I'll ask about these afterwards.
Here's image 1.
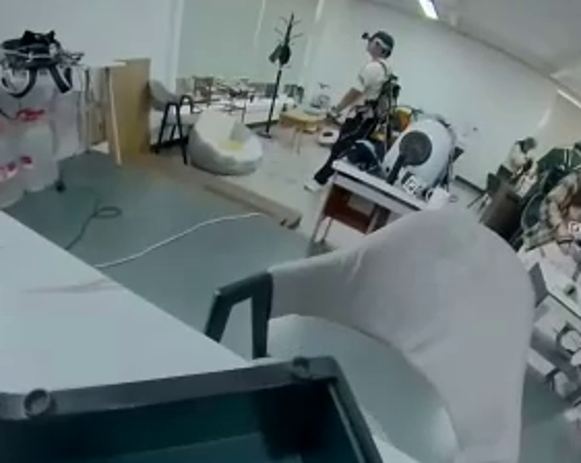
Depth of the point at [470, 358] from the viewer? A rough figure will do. 0.4 metres
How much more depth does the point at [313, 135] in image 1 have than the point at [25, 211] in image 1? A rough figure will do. 3.7 metres
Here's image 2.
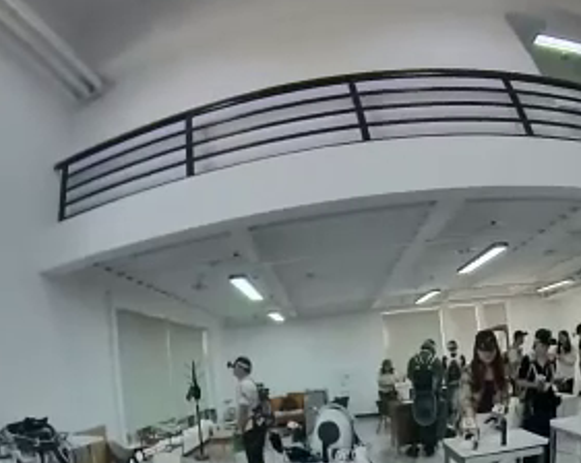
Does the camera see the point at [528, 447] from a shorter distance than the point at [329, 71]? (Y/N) Y
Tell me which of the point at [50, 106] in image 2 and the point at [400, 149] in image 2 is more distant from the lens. the point at [50, 106] in image 2
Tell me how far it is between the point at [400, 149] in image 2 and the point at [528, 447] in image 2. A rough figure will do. 2.3 metres
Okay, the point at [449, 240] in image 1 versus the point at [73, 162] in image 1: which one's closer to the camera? the point at [449, 240] in image 1
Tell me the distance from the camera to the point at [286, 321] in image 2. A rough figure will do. 5.4 metres
